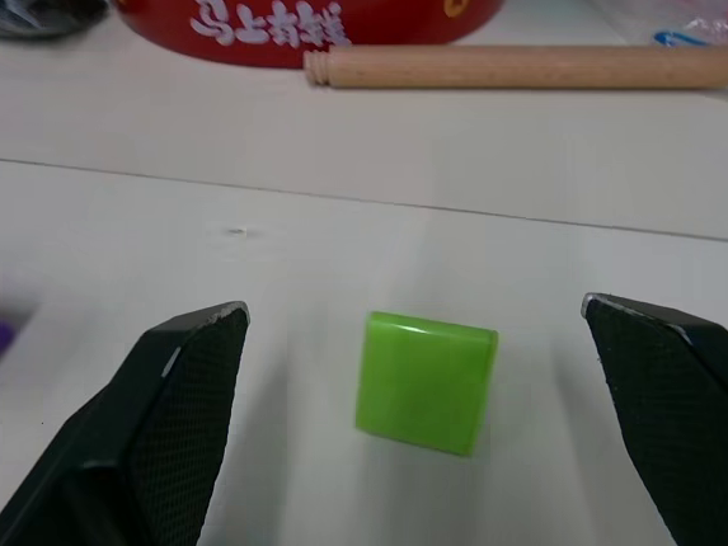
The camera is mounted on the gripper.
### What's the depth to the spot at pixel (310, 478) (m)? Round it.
0.11 m

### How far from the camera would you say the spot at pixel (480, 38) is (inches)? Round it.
10 in

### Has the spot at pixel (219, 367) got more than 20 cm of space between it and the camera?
Nope

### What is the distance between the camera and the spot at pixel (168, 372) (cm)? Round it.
7 cm

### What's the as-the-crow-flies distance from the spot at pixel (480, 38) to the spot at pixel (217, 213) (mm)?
172 mm

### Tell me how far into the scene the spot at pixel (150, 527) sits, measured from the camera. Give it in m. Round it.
0.06 m

